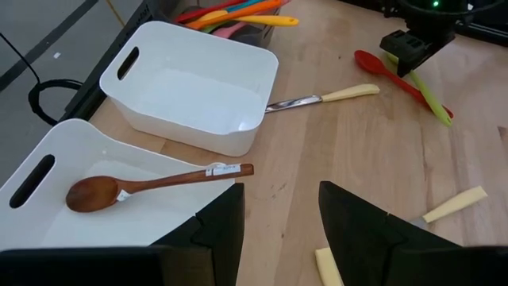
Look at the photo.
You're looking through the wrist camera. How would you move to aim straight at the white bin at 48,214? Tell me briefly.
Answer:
Roughly 23.5 cm to the left and 10.8 cm down.
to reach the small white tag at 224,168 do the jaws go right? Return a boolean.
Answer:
False
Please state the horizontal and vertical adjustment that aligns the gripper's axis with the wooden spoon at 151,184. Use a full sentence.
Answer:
Move the gripper 12.3 cm to the left and 7.7 cm down.
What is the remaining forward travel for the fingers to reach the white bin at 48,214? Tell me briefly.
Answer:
Roughly 13.4 cm.
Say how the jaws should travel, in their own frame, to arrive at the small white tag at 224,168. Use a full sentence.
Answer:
The gripper should go 4.1 cm to the left, 5.1 cm down and 13.0 cm forward.
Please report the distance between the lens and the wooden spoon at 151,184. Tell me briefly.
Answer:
The depth is 27.4 cm.
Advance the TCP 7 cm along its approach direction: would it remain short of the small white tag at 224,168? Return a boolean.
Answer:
True
